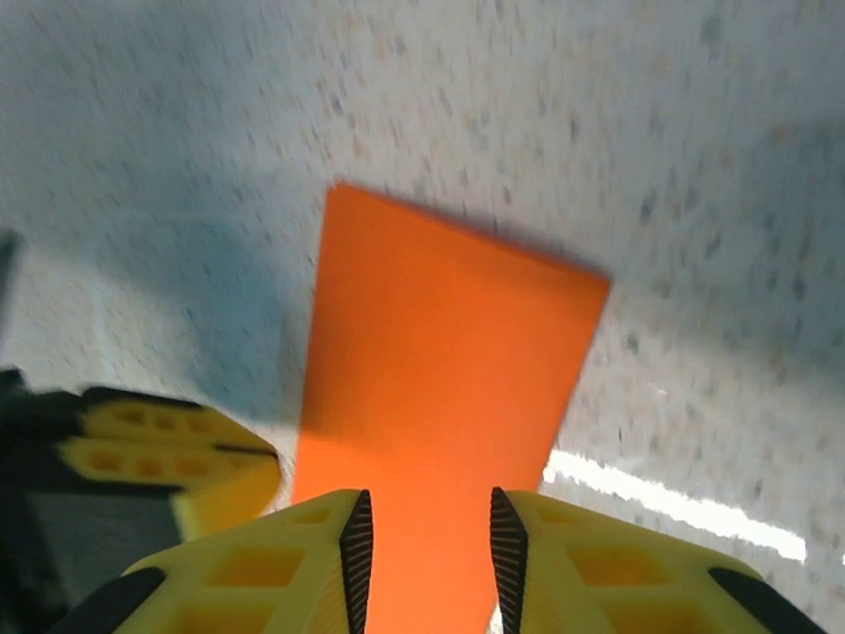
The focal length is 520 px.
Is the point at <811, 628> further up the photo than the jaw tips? No.
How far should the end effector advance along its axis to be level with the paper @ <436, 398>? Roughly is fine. 7 cm.
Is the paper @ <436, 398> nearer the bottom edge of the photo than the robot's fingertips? No.
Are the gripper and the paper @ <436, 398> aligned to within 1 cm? No.
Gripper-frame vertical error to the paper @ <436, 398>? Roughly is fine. 2 cm down.
